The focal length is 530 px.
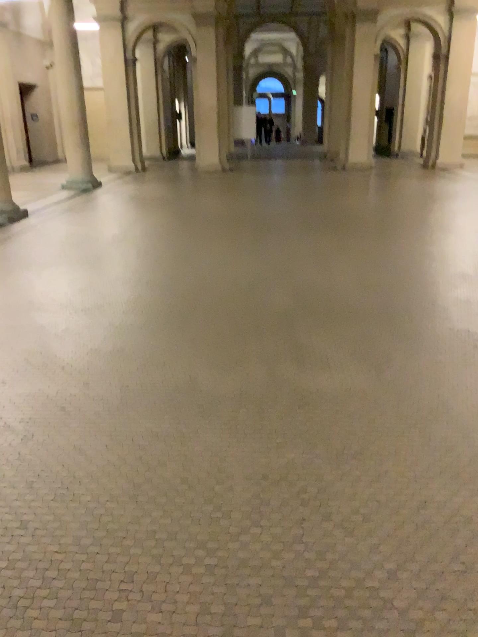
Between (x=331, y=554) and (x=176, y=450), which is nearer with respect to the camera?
(x=331, y=554)

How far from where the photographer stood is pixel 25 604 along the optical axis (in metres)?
1.70

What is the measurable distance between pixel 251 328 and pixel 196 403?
3.59 ft

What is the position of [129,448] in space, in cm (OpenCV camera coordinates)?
(-51, 64, 249)

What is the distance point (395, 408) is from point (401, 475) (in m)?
0.56

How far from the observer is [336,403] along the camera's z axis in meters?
2.83

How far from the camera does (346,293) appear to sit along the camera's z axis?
4512 millimetres

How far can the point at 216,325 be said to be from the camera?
153 inches

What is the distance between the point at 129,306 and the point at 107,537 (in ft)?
8.40

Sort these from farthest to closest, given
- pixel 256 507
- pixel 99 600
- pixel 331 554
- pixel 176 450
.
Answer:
1. pixel 176 450
2. pixel 256 507
3. pixel 331 554
4. pixel 99 600

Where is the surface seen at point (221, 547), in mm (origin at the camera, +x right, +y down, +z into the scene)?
(-59, 851, 1904)

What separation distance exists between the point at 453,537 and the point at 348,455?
57 cm

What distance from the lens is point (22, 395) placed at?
296 centimetres

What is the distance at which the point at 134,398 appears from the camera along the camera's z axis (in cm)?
292

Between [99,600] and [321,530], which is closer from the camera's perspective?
[99,600]

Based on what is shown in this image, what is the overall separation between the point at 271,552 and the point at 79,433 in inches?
46.6

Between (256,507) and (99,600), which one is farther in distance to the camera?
(256,507)

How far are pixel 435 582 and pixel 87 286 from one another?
12.7ft

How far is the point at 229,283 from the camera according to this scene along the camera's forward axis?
482 centimetres

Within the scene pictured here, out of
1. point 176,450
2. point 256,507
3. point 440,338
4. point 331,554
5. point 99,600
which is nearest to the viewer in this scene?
point 99,600

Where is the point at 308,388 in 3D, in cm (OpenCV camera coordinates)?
(40, 43, 299)

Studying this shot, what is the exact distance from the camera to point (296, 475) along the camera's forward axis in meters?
2.28

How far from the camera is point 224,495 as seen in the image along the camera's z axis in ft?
7.11
